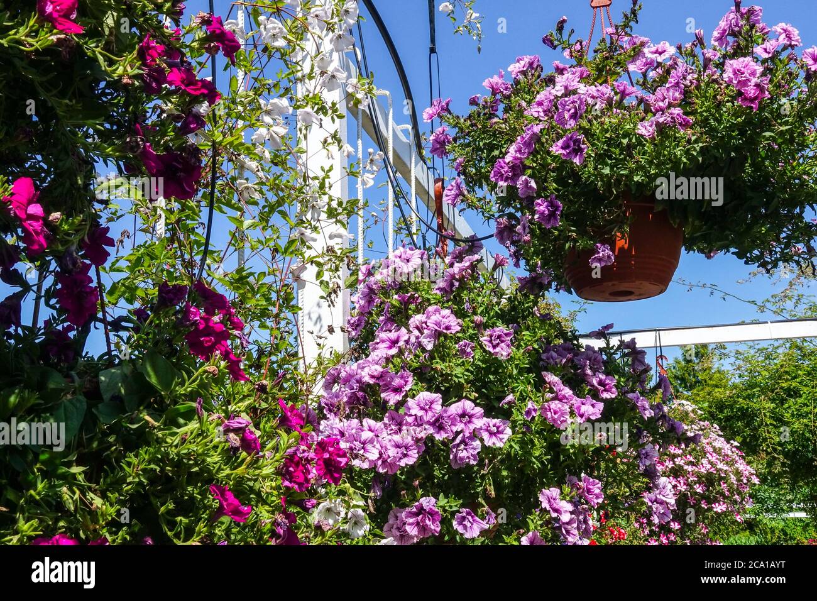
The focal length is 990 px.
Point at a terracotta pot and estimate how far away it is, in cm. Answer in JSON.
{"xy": [631, 259], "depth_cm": 206.2}
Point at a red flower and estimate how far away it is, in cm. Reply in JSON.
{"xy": [78, 296], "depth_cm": 142.1}
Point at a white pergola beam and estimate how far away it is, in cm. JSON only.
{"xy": [405, 166], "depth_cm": 313.7}
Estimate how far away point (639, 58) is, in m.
2.077
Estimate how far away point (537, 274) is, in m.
2.199
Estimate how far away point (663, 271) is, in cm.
208.3
